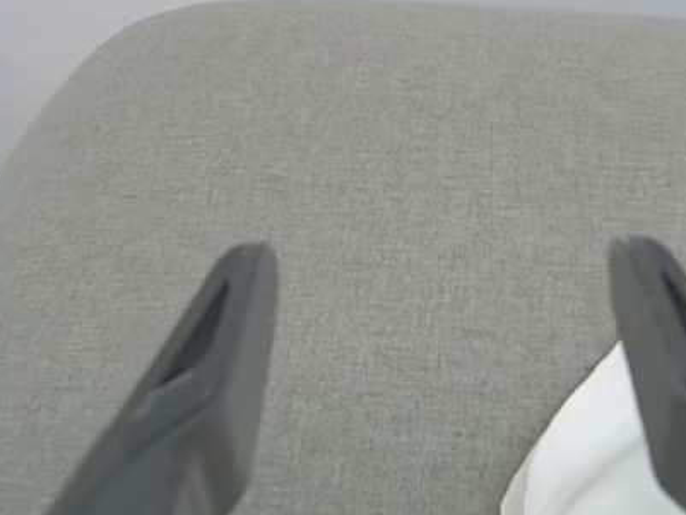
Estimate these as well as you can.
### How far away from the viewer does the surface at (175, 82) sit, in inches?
16.5 in.

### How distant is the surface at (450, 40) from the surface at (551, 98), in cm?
6.7 cm.

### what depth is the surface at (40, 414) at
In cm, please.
30.5 cm.

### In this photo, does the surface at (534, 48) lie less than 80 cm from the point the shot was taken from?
Yes.

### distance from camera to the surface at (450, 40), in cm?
41.2 cm.

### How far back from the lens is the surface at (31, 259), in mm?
355 mm.

